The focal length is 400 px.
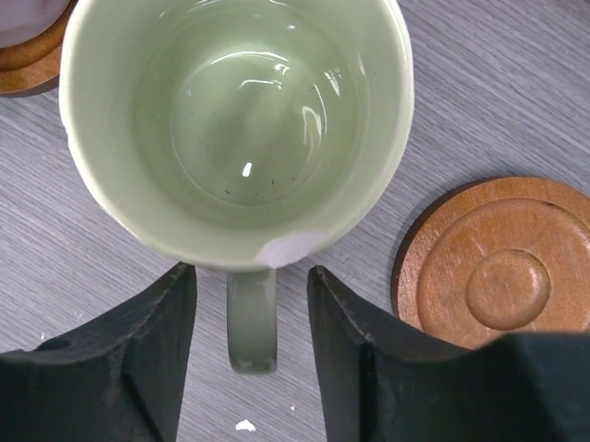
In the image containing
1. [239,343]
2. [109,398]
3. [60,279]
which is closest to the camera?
[109,398]

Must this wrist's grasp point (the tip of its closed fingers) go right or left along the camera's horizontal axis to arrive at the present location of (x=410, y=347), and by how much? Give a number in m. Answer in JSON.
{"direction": "right", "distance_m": 0.038}

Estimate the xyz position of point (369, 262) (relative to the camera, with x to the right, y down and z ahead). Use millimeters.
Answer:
(36, 21, 203)

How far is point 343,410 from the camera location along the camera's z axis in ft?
0.293

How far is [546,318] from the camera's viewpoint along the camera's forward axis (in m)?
0.204

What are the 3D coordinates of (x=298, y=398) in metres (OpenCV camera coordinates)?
(0.001, 0.093, 0.209)

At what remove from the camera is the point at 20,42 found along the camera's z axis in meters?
0.163

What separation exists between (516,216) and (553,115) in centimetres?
5.2

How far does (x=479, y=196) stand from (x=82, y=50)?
0.172 metres

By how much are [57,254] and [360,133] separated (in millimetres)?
165

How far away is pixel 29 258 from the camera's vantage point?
0.190 meters

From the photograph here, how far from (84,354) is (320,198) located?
75mm

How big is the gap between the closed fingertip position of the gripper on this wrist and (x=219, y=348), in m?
0.075

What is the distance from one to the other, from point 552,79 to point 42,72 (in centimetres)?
23.6

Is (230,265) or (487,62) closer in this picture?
(230,265)

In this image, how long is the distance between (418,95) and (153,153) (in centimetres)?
13.0

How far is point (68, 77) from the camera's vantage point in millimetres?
92

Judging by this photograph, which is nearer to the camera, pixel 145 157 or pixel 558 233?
pixel 145 157

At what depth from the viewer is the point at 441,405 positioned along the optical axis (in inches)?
1.99

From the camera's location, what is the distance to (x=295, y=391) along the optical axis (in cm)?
20.8

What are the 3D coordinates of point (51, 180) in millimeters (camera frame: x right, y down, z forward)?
(-121, -20, 187)

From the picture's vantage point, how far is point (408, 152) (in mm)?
197

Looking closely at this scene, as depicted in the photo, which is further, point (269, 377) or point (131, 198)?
point (269, 377)

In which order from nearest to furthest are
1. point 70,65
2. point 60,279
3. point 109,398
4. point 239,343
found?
point 109,398 < point 70,65 < point 239,343 < point 60,279

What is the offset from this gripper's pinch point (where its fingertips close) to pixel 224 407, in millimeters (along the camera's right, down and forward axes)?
(-21, 79, 58)

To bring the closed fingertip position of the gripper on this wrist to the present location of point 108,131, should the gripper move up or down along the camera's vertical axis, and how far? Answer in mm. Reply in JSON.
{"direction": "up", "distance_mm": 44}

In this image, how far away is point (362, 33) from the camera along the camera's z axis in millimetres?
105
